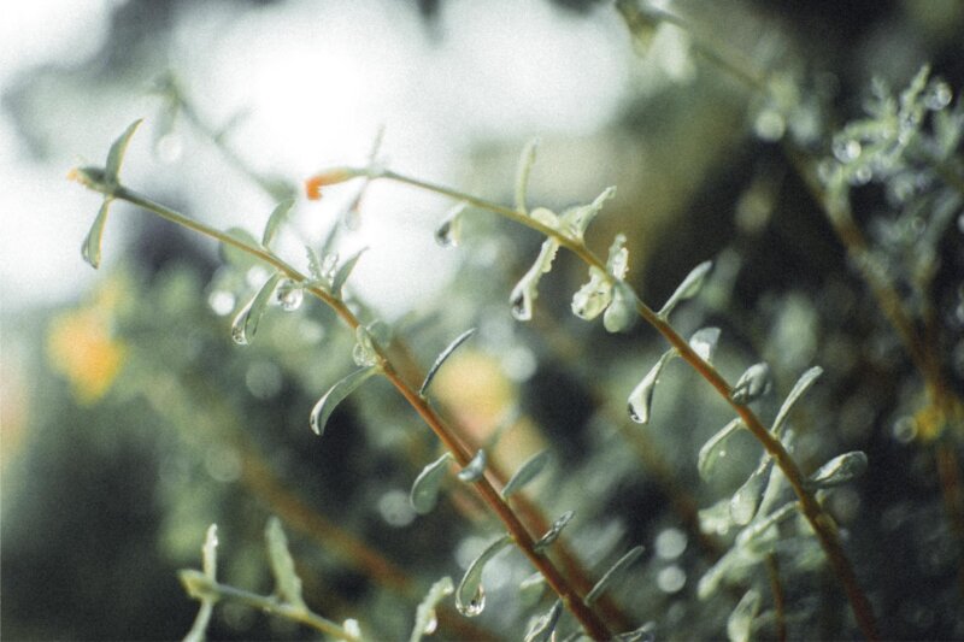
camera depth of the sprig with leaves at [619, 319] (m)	0.193
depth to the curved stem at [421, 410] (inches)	8.0
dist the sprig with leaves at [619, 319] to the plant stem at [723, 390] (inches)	0.9
